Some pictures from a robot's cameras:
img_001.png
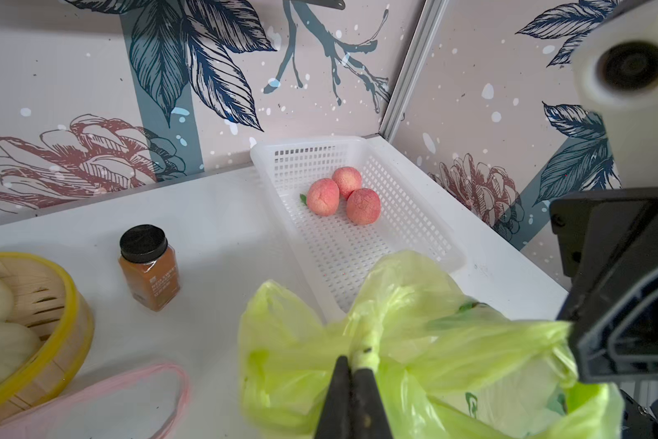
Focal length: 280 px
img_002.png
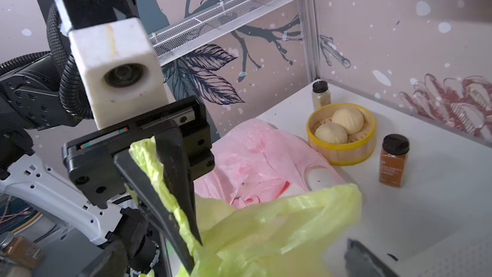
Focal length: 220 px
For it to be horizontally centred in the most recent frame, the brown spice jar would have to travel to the left.
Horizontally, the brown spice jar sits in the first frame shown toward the left.
